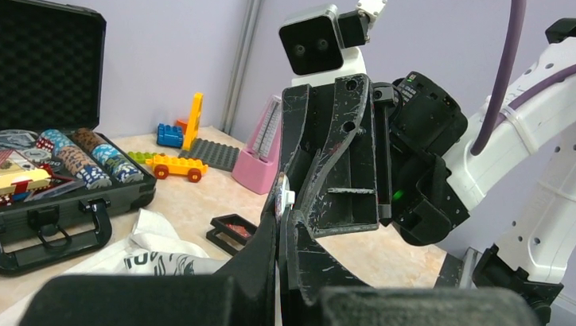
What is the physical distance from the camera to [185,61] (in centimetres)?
84.5

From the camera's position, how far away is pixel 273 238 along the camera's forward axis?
10.9 centimetres

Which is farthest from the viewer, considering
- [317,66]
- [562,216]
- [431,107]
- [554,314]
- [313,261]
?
[554,314]

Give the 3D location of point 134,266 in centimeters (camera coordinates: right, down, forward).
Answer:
(-18.3, 12.4, 40.2)

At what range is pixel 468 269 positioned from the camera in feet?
2.238

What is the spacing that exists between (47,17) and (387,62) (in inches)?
25.64

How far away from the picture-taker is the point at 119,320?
0.100 feet

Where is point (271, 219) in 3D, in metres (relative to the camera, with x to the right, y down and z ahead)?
(-0.006, 0.022, 0.133)

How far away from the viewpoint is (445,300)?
0.032m

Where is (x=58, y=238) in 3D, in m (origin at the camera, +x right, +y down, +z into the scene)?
(-0.289, 0.095, 0.424)

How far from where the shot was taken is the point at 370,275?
57.5 cm

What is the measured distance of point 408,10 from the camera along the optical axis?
0.751m

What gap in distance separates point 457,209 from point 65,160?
537 millimetres

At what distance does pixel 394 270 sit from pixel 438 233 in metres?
0.320

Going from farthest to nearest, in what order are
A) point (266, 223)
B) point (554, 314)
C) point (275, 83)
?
point (275, 83), point (554, 314), point (266, 223)

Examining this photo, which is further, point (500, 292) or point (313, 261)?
point (313, 261)

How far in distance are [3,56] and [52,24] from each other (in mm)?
82

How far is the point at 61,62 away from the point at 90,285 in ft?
2.141

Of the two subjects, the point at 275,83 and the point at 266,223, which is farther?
the point at 275,83

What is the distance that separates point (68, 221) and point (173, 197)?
190 mm

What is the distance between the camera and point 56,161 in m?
0.510

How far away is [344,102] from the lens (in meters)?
0.217

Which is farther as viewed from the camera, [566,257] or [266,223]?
[566,257]
